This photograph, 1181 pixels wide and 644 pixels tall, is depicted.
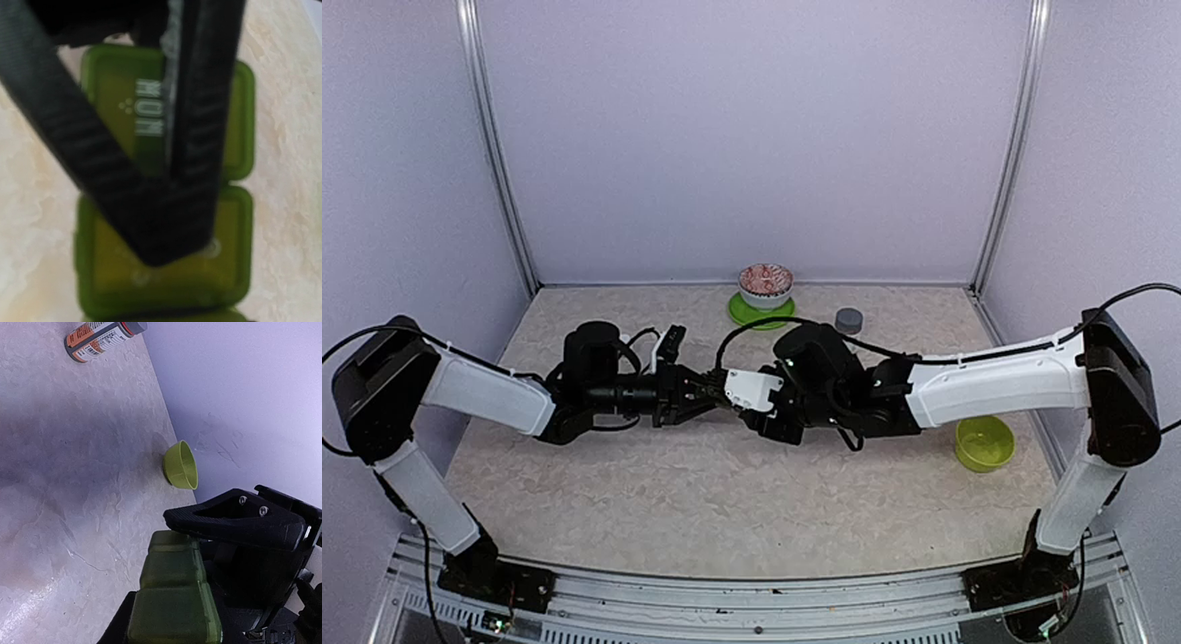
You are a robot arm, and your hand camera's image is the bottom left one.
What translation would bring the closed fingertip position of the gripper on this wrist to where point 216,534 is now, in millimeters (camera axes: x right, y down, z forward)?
(24, -25, 23)

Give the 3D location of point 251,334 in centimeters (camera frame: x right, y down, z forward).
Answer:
(26.0, -43.5, 56.4)

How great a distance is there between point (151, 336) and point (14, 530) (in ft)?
2.300

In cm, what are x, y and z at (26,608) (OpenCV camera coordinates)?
(-11.5, 10.5, 15.9)

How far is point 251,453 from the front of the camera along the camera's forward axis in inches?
27.12

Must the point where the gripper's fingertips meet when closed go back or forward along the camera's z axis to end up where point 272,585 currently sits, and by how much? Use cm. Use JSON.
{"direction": "forward", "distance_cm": 4.5}

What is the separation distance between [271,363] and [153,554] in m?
0.689

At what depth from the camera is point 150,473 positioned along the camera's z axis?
450 mm

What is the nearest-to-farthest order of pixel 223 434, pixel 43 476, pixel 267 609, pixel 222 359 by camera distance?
pixel 267 609
pixel 43 476
pixel 222 359
pixel 223 434

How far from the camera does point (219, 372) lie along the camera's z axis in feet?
2.075

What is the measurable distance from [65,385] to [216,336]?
533mm

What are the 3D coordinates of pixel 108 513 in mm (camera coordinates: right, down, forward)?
(-68, 40, 305)

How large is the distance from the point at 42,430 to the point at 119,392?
0.702 ft

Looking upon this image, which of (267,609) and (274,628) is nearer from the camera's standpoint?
(267,609)

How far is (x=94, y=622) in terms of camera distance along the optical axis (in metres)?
0.225

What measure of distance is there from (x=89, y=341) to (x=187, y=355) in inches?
18.11

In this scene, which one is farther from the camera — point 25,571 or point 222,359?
point 222,359

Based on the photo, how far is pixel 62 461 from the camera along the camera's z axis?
9.70 inches

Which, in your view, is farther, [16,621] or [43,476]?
[43,476]

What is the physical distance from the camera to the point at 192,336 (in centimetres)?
61.8

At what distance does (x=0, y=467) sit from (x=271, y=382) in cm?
68.2

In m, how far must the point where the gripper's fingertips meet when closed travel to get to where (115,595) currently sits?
0.210

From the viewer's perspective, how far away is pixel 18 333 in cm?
19.8

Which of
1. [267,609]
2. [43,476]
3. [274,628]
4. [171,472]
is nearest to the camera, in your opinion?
[267,609]

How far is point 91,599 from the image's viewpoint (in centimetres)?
23.2

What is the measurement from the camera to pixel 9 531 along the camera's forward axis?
0.550 feet

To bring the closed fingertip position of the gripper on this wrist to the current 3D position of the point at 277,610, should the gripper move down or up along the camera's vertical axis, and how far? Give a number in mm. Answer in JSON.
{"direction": "down", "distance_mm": 41}
